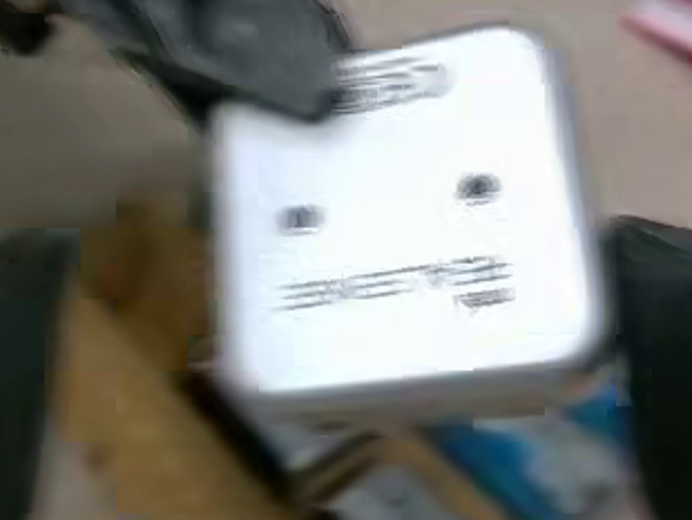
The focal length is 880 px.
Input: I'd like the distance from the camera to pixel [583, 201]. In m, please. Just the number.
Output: 0.097
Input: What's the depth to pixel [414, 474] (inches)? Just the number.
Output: 8.6
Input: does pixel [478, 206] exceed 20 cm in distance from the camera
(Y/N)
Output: N
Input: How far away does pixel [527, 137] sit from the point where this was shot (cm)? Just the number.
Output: 10.0
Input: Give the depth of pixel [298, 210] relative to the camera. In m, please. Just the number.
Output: 0.101
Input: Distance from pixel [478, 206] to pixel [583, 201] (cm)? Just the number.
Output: 1.1
